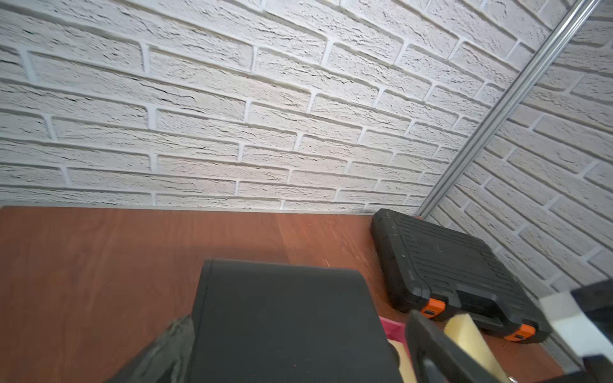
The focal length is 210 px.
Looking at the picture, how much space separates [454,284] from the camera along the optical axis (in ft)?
1.549

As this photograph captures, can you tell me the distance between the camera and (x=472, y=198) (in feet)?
2.331

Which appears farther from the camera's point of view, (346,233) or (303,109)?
(346,233)

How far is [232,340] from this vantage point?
17.5 cm

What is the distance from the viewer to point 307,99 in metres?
0.472

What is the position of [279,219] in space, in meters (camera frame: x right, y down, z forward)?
(-0.061, 0.055, 0.577)

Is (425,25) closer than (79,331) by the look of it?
No

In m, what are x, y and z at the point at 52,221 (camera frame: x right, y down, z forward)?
(-0.462, 0.040, 0.398)

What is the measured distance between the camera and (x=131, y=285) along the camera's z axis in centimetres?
35.8

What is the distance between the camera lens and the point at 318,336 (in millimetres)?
198

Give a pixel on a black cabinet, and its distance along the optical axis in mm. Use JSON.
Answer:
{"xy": [285, 319], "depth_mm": 201}

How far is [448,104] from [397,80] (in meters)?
0.202

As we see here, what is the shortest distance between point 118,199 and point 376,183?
690mm

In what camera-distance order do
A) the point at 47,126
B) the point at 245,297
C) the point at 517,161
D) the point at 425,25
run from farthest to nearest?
the point at 517,161
the point at 425,25
the point at 47,126
the point at 245,297

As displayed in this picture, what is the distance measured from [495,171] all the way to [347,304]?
0.715 metres

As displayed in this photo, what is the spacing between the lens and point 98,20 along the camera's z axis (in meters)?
0.313

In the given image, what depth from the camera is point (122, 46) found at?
0.337 meters

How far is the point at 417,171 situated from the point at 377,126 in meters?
0.264
